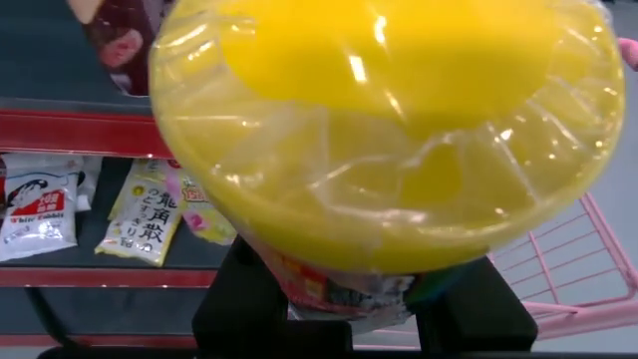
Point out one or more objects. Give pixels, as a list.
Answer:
- yellow lid [388,130]

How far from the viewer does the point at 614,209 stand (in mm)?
1481

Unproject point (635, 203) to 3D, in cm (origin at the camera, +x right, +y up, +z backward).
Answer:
(148.7, -10.1, -151.3)

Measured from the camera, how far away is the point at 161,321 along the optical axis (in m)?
0.948

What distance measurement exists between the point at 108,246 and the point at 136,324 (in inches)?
17.55

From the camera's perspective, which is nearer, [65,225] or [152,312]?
[65,225]

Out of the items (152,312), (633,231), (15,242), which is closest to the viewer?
(15,242)

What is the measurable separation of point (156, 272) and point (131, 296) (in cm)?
44.6

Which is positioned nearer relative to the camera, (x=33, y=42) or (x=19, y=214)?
(x=33, y=42)

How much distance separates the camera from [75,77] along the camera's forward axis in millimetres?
305

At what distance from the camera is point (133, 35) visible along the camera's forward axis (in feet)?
0.797

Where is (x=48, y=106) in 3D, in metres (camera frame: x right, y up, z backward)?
(-0.233, 0.066, -0.283)

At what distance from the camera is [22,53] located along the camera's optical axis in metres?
0.321

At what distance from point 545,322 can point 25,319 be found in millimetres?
1246

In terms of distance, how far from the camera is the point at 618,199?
1513 mm

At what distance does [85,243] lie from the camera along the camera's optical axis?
63.9cm

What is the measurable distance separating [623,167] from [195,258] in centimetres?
204.0

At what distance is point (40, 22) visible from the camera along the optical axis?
35.6 centimetres
